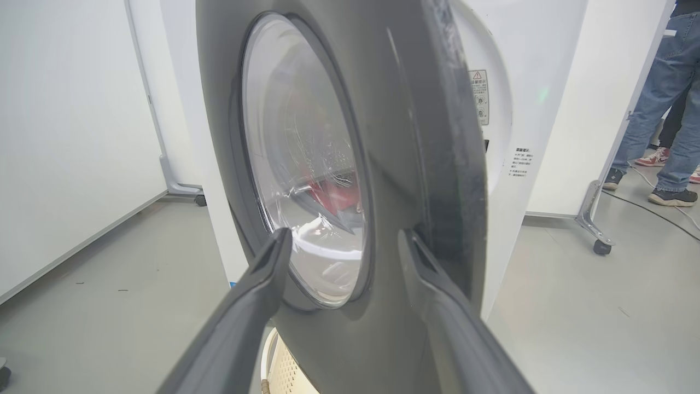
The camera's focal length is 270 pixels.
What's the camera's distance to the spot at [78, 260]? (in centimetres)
85

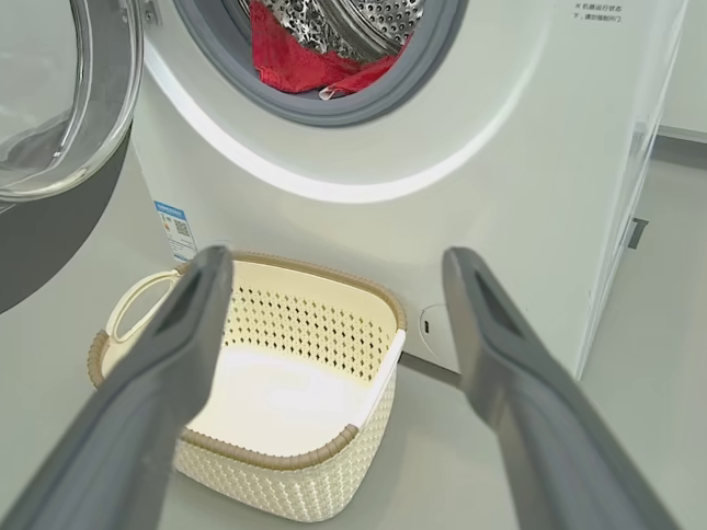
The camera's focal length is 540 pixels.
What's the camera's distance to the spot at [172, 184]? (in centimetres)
70

